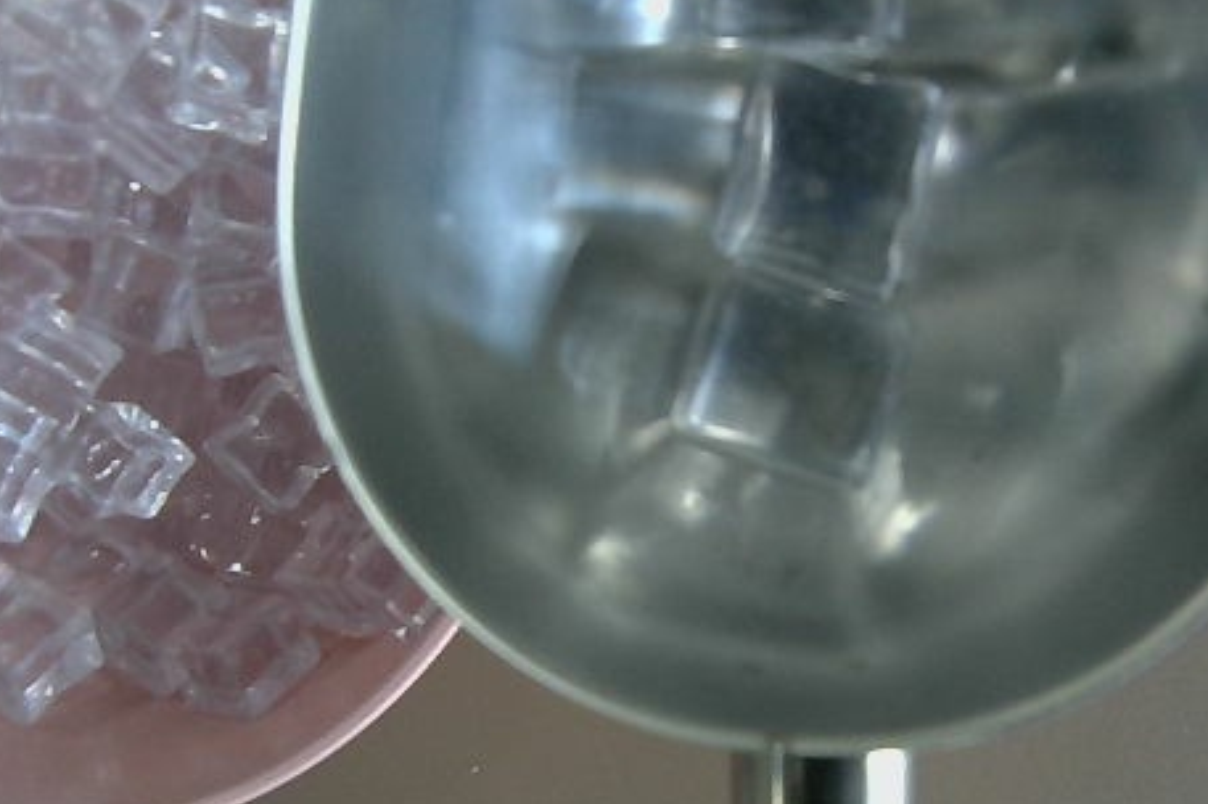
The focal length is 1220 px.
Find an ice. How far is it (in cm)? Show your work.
Pixel: (826, 178)
Edge pixels: (802, 277), (854, 77)
Span in the image = √((854 - 802)² + (277 - 77)²) = 207 px
True span ≈ 2.0 cm
Depth = focal length · true span / span in the image = 1220 · 2.0 / 207 = 11.8 cm
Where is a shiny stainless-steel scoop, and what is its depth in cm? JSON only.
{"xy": [839, 297], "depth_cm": 11.6}
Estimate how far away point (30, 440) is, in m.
0.272
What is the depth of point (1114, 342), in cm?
11.5
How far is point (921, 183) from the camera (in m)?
0.118
